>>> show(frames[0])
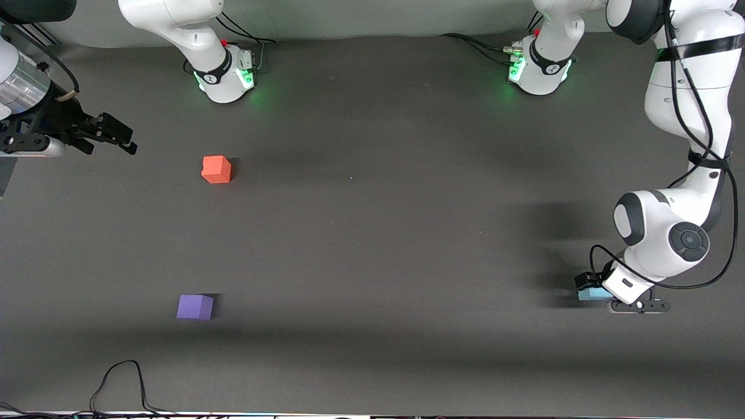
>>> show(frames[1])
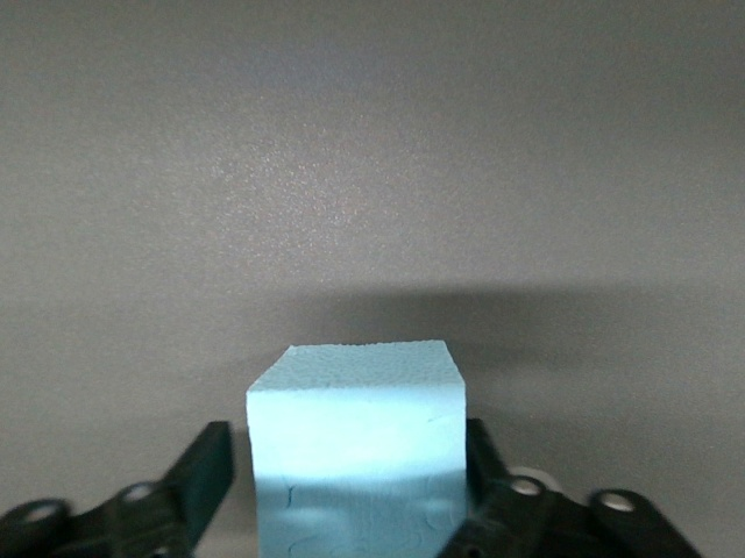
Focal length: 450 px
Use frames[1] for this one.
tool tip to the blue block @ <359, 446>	5.8 centimeters.
